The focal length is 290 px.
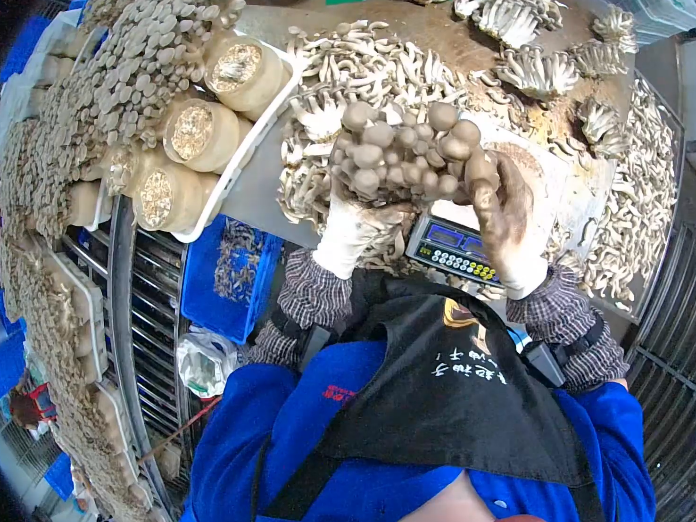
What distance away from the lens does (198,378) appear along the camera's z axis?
3.998 feet

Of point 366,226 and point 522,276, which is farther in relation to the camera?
point 366,226

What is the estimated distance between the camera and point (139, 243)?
1.356 meters

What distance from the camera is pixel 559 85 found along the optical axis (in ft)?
1.244

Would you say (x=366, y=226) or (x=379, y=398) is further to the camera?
(x=366, y=226)

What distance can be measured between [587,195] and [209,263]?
5.452 ft

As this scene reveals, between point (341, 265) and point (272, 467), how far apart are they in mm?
262

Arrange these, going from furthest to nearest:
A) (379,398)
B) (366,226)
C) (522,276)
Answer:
(366,226)
(522,276)
(379,398)

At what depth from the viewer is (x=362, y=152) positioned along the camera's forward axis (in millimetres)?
235

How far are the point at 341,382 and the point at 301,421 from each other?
6.1cm

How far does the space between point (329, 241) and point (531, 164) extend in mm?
401

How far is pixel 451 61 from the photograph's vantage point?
1.649 ft

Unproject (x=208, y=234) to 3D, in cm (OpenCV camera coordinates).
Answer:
(-70.6, -13.2, 132.4)

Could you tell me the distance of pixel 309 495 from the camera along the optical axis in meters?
0.156

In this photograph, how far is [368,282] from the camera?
574 millimetres

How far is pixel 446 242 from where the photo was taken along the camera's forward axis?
1.741 feet

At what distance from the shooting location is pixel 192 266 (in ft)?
4.186

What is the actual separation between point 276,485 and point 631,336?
2489 mm

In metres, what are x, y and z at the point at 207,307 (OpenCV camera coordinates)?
(-0.792, 0.246, 1.460)

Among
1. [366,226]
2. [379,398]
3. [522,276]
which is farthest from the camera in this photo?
[366,226]

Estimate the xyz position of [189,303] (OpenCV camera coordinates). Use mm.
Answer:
(-829, 208, 1320)

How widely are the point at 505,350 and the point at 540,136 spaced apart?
20.26 inches
